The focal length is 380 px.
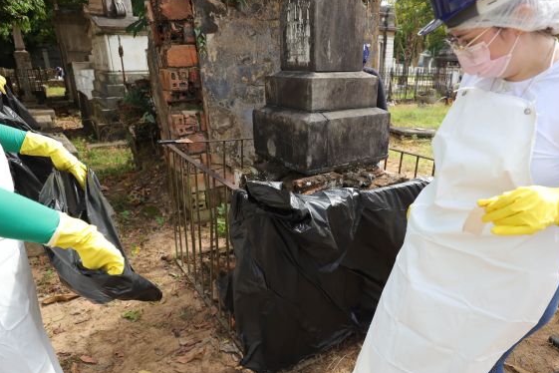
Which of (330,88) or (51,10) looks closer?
(330,88)

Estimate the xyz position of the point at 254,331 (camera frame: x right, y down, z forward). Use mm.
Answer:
(-141, 842, 2176)

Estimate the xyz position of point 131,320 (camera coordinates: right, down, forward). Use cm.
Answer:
(-113, 103, 294)

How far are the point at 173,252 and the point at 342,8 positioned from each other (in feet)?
8.87

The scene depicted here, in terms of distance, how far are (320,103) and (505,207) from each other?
6.52 ft

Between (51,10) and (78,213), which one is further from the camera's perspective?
(51,10)

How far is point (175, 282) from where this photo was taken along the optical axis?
339 centimetres

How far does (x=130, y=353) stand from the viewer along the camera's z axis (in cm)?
261

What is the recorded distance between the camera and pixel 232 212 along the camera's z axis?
2.13 metres

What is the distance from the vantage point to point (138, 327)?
2864 mm

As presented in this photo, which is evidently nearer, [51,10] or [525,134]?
[525,134]

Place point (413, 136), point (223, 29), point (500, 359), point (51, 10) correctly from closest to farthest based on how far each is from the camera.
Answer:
point (500, 359) → point (223, 29) → point (413, 136) → point (51, 10)

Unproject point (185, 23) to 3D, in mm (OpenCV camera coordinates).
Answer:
(-904, -1581, 3858)

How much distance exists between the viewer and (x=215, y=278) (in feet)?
10.2

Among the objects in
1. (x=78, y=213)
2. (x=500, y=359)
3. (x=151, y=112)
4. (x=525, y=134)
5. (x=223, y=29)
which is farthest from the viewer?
(x=151, y=112)

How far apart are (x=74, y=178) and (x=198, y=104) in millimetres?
2195

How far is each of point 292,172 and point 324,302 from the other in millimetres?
1194

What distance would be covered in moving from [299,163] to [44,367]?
199 centimetres

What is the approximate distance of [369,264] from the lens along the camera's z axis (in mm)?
2306

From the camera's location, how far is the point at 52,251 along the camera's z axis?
1.73 metres

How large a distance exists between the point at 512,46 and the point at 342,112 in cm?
189

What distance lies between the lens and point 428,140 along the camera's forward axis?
27.5 ft

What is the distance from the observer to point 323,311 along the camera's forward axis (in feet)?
7.50
